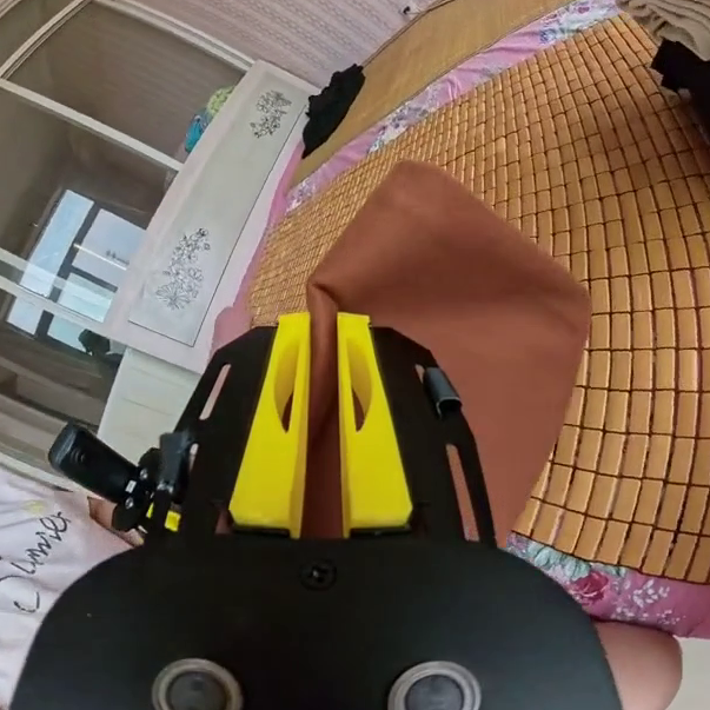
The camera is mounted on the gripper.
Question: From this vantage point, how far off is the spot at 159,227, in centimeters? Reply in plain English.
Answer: I'd say 124cm.

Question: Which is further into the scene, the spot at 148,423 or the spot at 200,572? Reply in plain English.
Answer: I'd go with the spot at 148,423.

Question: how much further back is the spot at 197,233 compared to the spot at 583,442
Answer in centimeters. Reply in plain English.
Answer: The spot at 197,233 sits 106cm further back.

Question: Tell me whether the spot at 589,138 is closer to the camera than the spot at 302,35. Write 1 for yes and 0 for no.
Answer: 1

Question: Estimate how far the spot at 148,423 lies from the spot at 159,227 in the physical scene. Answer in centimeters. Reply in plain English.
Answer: About 92cm apart.

